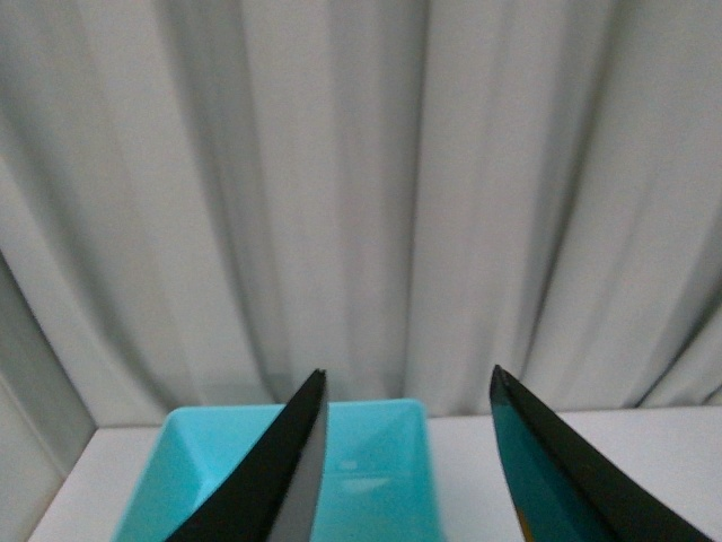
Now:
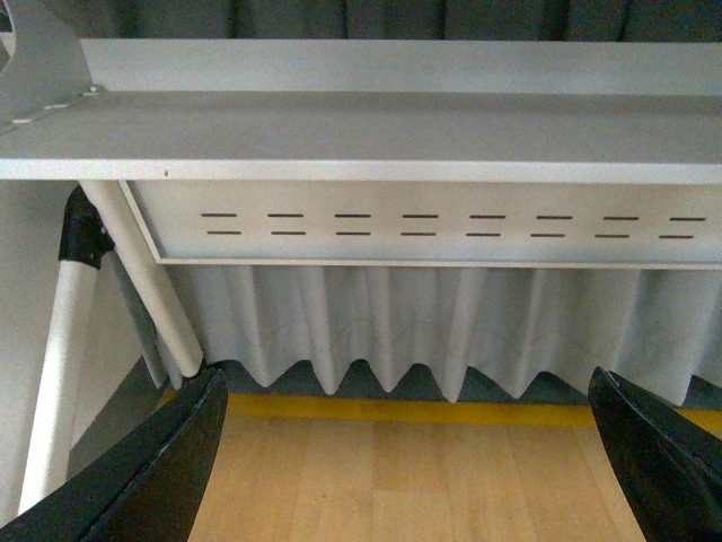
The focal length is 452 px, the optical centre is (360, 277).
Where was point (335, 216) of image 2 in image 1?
hidden
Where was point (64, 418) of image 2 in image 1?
out of view
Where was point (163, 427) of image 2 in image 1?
on the gripper
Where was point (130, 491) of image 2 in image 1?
on the gripper
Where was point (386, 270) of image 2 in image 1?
hidden
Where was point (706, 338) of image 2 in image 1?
out of view
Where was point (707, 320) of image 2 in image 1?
out of view
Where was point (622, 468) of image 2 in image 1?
on the gripper
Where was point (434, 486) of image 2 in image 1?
out of view
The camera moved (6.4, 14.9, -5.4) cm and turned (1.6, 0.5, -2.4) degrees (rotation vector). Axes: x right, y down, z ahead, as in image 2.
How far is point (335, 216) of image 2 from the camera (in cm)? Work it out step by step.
Match in image 1: hidden, so can't triangulate
Depth by eye ≈ 58.8 cm
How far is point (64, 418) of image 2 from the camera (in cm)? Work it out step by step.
Match in image 1: out of view, so can't triangulate
Depth by eye ≈ 46.9 cm
